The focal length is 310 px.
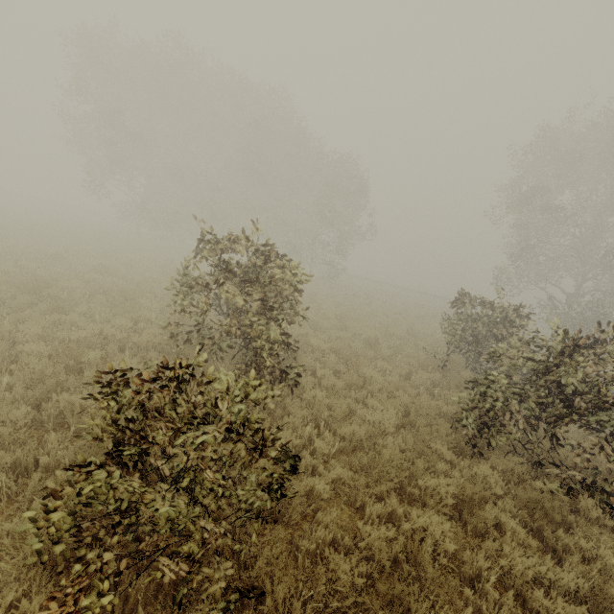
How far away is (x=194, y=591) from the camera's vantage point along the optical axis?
3.13 m

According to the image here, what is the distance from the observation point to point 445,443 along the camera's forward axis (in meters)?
6.52

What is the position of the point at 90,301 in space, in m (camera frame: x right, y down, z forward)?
(-7.26, -0.18, 10.30)

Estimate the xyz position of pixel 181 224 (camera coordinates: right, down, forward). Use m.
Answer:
(-11.40, -7.56, 27.95)

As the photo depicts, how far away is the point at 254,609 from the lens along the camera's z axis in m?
3.23

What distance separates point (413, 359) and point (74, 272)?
1442 centimetres

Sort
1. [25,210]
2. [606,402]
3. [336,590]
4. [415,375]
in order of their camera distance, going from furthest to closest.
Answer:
[25,210]
[415,375]
[606,402]
[336,590]

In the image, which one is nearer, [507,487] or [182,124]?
[507,487]

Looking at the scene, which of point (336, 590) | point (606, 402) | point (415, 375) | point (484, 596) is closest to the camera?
point (336, 590)

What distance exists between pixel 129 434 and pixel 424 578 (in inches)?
142

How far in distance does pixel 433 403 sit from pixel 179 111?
102 ft

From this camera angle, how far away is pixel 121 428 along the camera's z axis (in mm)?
2699

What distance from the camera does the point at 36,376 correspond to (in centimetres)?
553

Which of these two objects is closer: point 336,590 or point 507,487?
point 336,590

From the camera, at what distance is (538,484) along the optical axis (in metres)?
5.69

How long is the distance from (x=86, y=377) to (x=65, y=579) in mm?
4110

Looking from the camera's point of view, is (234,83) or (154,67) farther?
(234,83)

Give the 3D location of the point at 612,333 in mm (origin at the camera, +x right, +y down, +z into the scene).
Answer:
(5770, 498, 5797)

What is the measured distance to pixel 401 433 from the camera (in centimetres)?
669

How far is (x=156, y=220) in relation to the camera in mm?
28297

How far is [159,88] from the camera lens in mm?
25078

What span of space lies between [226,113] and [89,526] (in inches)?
1246
